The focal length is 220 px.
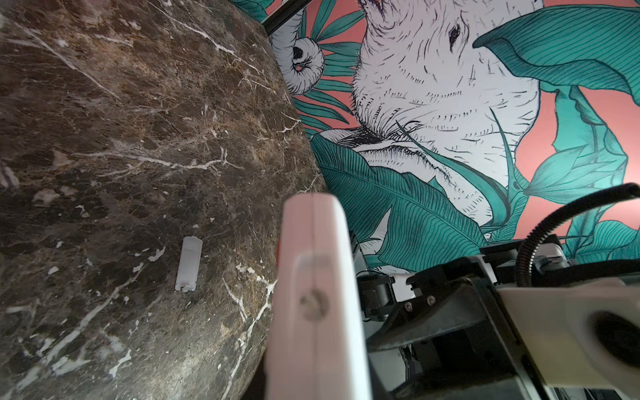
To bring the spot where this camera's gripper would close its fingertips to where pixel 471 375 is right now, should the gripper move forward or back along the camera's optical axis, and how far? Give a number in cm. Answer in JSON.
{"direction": "forward", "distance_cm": 4.2}

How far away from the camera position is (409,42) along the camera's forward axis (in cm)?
64.0

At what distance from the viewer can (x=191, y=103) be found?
1.191 ft

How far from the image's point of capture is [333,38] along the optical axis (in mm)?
713

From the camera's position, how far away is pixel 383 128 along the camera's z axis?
717 millimetres

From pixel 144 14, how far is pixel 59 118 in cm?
22.0

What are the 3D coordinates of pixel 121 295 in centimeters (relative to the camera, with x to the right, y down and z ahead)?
(-18.5, 9.3, 21.7)

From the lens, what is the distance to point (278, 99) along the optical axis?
0.636 meters

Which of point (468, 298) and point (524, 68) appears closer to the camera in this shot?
point (468, 298)

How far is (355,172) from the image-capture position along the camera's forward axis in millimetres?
784

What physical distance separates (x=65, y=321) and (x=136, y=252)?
6.9cm

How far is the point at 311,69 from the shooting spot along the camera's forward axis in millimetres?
760

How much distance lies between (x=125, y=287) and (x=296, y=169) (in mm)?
435

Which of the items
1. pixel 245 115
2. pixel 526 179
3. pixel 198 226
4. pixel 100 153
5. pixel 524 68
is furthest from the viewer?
pixel 526 179

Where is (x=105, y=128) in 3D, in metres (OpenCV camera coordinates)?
(-0.230, -0.066, 0.248)

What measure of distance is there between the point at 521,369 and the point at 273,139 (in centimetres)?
51.8

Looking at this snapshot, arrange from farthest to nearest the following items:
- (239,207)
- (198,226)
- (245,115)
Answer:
1. (245,115)
2. (239,207)
3. (198,226)

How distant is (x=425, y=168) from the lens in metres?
0.698

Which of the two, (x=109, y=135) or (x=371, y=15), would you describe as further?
(x=371, y=15)

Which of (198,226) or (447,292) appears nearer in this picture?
(447,292)

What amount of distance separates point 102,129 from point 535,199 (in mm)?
922

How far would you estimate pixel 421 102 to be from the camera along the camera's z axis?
66.2 centimetres

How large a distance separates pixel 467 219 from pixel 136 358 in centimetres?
80.3

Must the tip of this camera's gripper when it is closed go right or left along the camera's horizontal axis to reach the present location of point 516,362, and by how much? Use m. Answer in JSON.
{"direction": "right", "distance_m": 0.117}

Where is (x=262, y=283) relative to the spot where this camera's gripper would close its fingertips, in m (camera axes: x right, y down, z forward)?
(-0.085, 0.091, 0.282)

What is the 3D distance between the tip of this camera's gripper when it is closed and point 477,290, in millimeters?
119

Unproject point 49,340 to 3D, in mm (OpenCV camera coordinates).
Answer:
(-203, 106, 173)
